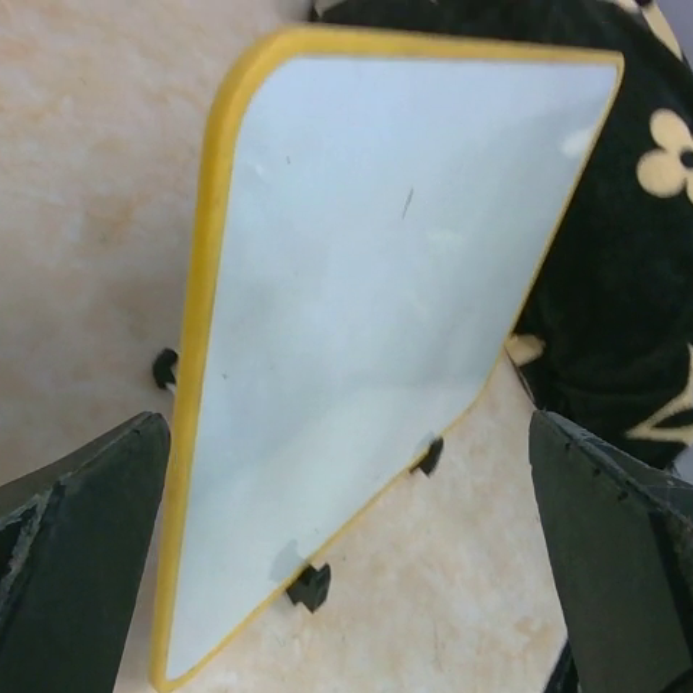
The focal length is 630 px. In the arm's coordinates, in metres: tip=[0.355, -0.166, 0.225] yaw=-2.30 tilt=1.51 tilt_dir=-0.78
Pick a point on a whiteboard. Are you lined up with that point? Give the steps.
Whiteboard: at (397, 143)
Where the gripper would land if it went straight down: (177, 532)
Offset right in the picture ≈ 0.010 m
Offset up in the picture ≈ 0.101 m
Picture right, in the arm's axes = (cos(yaw), sin(yaw)) = (cos(-2.30), sin(-2.30)) = (-0.666, -0.746)
Picture up, in the arm's axes = (-sin(yaw), cos(yaw)) = (0.746, -0.666)
Move = offset right × picture right + offset up × picture up = 0.010 × (-0.666, -0.746) + 0.101 × (0.746, -0.666) = (0.069, -0.075) m
Goal = tip + move = (0.355, -0.166) + (0.069, -0.075) = (0.424, -0.241) m
Distance to move = √(0.069² + (-0.075)²) = 0.102 m
Lined up (within 0.02 m)? 0.102 ≥ 0.02, so no
